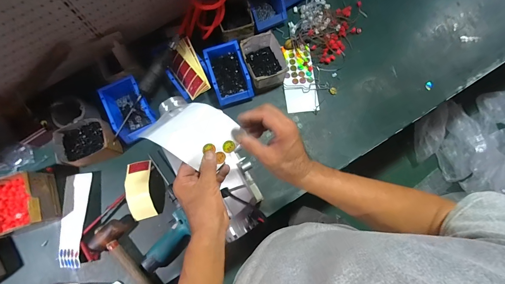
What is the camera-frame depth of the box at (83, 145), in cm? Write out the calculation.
Edge pixels: (55, 159), (117, 138)
Physical span across the line of sight ≈ 19.8 cm
Apparent span = √((117 − 55)² + (159 − 138)²) = 65 px
Focal length ≈ 240 px
Distance = focal length × physical span / apparent span = 240 × 19.8 / 65 = 73.1 cm
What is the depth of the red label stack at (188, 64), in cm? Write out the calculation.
Edge pixels: (179, 40), (204, 92)
Physical span across the line of sight ≈ 18.3 cm
Apparent span = √((204 − 179)² + (92 − 40)²) = 58 px
Distance = focal length × physical span / apparent span = 240 × 18.3 / 58 = 75.7 cm
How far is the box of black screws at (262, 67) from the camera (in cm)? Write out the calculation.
Edge pixels: (255, 35), (274, 87)
Physical span across the line of sight ≈ 18.0 cm
Apparent span = √((274 − 255)² + (87 − 35)²) = 55 px
Distance = focal length × physical span / apparent span = 240 × 18.0 / 55 = 78.5 cm
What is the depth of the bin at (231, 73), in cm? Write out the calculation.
Edge pixels: (220, 44), (238, 103)
Physical span across the line of sight ≈ 20.1 cm
Apparent span = √((238 − 220)² + (103 − 44)²) = 62 px
Distance = focal length × physical span / apparent span = 240 × 20.1 / 62 = 77.8 cm
